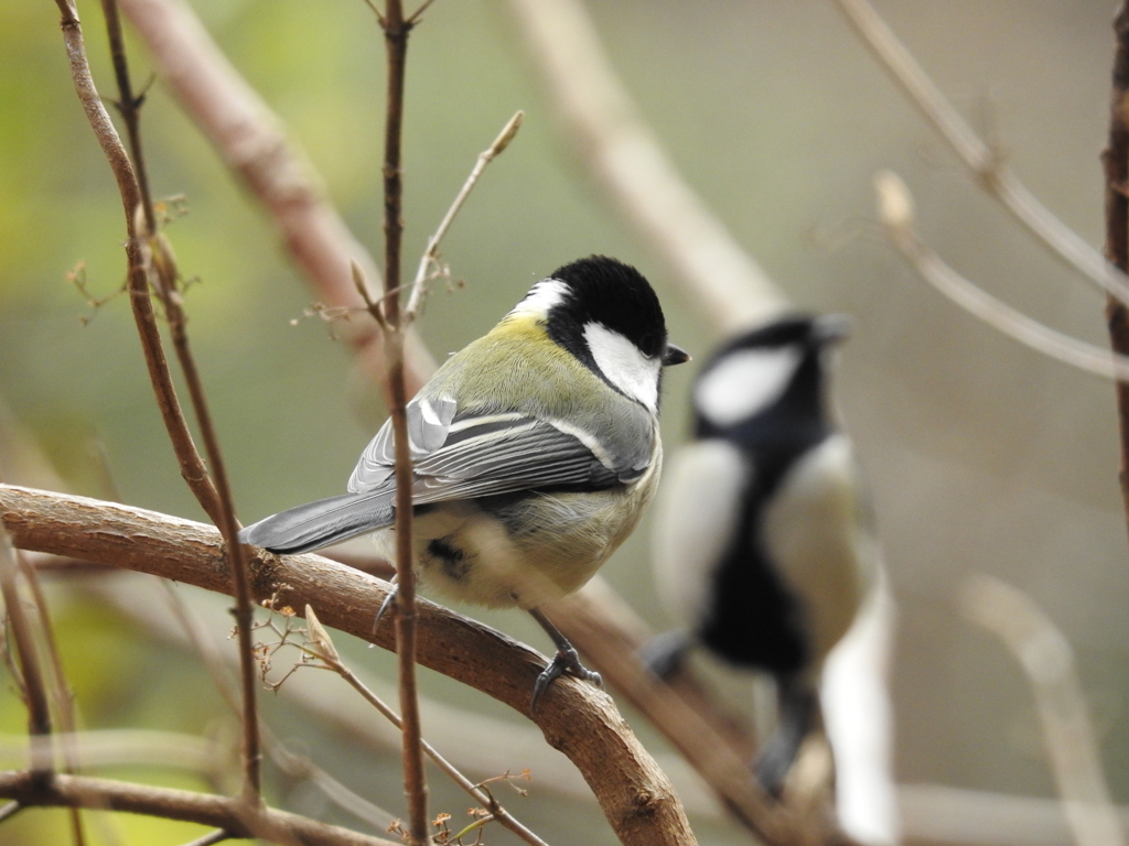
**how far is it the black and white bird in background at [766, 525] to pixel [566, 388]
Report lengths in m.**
Best guess: 0.114 metres.

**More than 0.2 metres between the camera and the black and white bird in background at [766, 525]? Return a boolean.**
true

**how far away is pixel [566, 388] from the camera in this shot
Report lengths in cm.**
Close to 27.2 centimetres.

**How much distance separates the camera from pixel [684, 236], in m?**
The depth is 0.519 metres.

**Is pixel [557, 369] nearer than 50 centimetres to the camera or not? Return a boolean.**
true

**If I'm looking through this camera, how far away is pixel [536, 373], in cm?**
About 27.2 centimetres.

